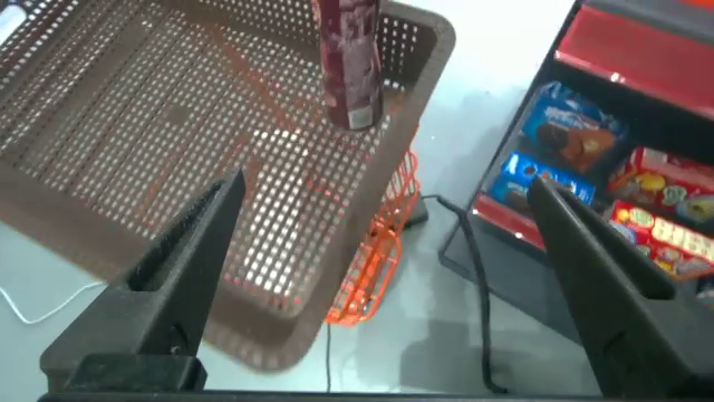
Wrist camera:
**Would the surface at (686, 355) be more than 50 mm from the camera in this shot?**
yes

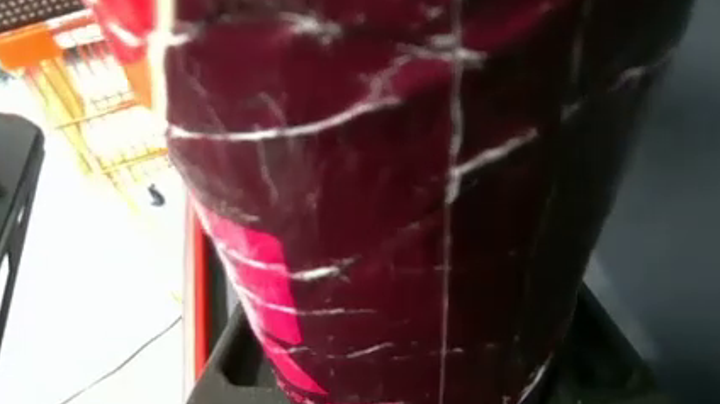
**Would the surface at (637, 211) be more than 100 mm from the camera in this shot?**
yes

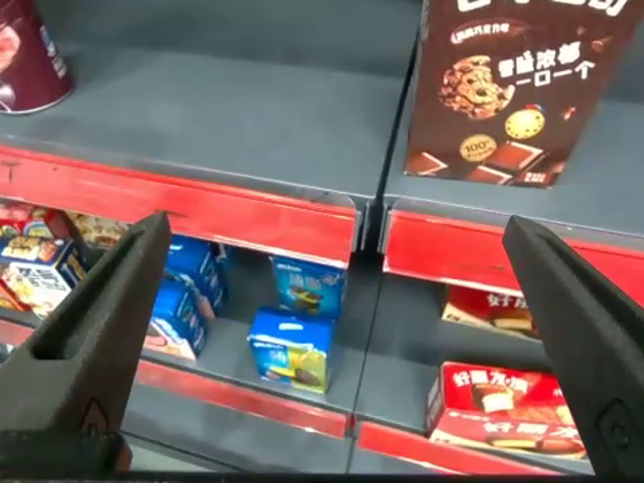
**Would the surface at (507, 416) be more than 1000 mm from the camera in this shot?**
no

